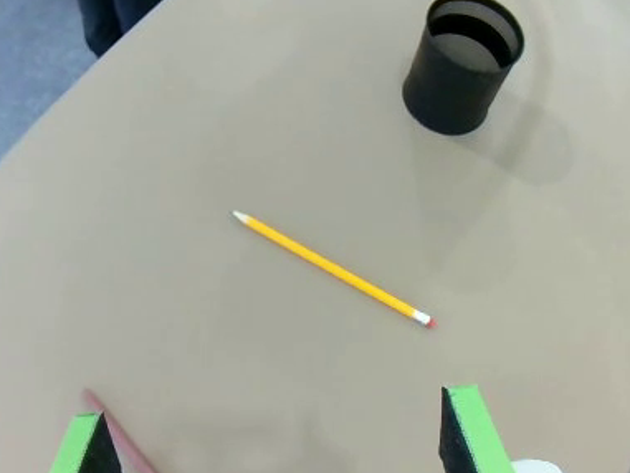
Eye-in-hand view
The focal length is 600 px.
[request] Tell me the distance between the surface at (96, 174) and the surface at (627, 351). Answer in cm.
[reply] ~48.9 cm
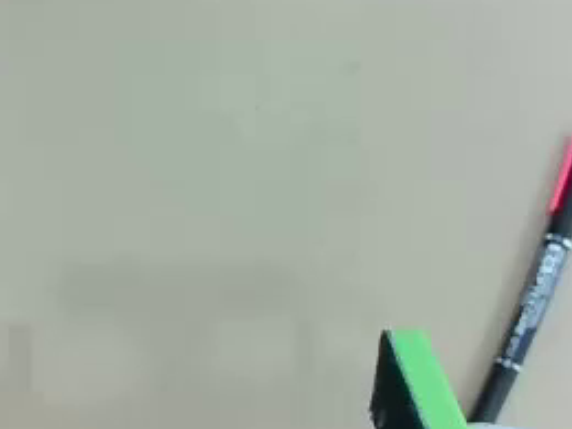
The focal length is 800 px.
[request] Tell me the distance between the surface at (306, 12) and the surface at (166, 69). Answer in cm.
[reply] ~5.8 cm
